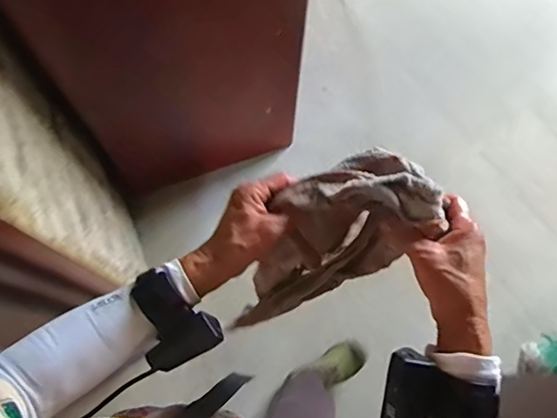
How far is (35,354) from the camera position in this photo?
422mm

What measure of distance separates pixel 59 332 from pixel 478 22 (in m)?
1.818

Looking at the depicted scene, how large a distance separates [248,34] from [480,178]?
97.3 cm

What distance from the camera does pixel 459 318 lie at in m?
0.413

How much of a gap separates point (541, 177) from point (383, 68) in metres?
0.649

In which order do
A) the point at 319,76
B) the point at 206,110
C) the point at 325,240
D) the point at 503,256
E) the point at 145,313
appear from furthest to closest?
the point at 319,76 > the point at 503,256 > the point at 206,110 > the point at 325,240 > the point at 145,313

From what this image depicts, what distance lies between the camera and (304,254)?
52.7 cm

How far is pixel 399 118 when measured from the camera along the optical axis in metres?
1.724

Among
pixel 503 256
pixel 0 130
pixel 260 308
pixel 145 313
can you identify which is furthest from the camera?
pixel 503 256

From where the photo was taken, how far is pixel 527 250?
147.7 cm

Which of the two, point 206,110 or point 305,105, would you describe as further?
point 305,105

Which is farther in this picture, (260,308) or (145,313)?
(260,308)

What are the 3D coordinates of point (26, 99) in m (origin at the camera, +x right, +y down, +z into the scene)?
(-0.429, -0.187, 0.826)

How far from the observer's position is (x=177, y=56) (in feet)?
3.523

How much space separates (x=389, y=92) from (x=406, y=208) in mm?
1403

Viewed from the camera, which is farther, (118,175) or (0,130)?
(118,175)

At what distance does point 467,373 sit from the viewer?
15.70 inches

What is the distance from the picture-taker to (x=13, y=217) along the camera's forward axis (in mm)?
606

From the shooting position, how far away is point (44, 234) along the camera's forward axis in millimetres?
701

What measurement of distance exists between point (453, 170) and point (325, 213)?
1288 mm

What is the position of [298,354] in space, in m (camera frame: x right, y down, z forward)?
(0.053, 0.393, 1.316)

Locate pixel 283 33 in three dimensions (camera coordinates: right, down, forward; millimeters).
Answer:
(10, -371, 1026)

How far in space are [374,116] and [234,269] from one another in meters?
1.355
